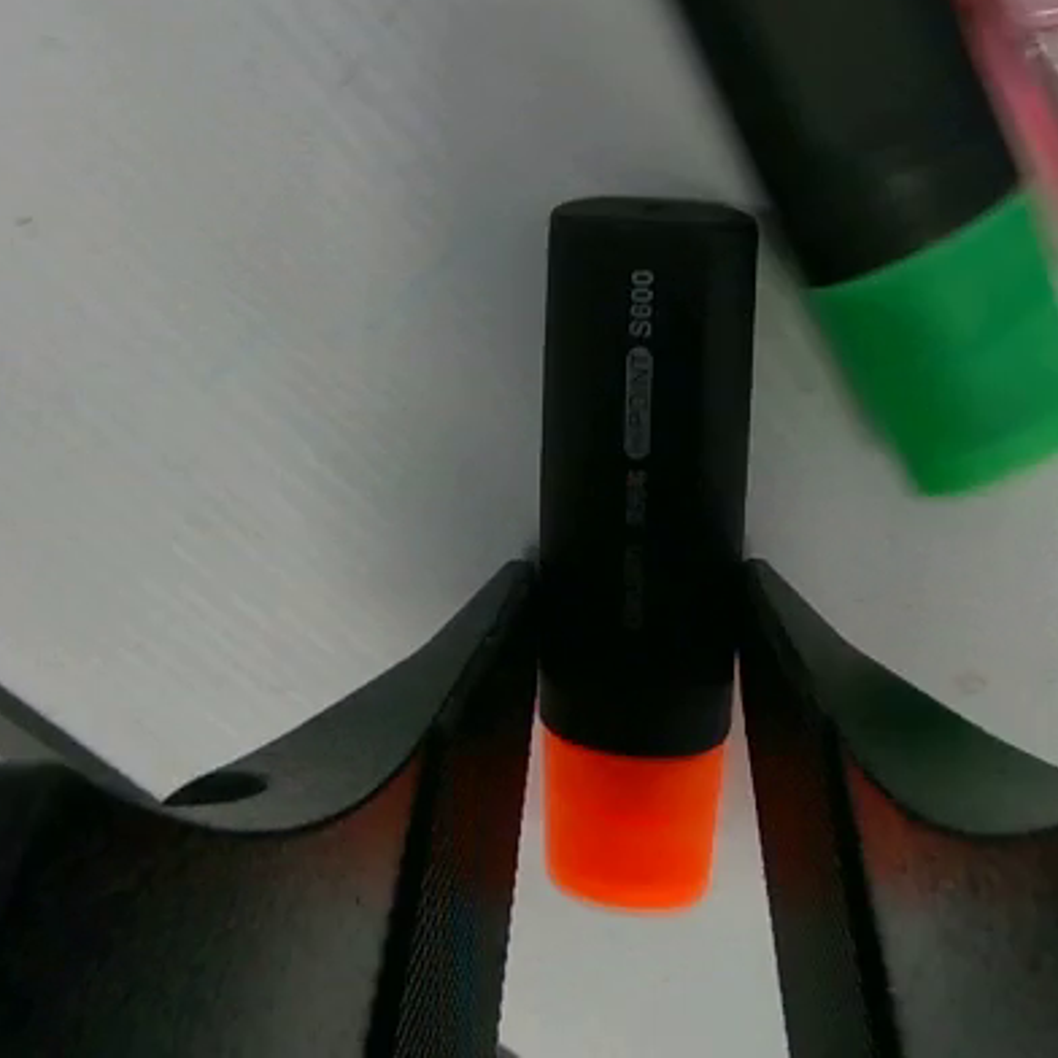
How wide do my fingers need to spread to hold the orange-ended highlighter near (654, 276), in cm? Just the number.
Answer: 2.5
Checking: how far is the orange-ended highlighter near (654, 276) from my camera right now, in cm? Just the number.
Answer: 11.9
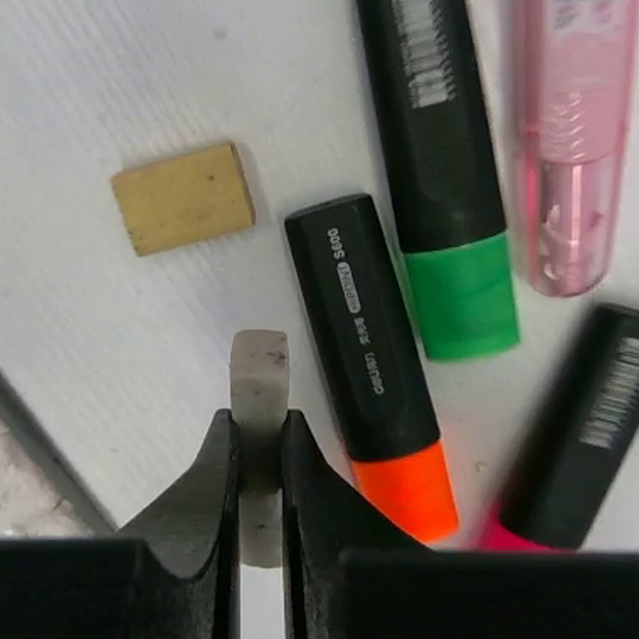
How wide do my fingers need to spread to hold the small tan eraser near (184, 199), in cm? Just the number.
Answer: 2.1
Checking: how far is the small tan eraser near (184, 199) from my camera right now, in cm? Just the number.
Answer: 16.5
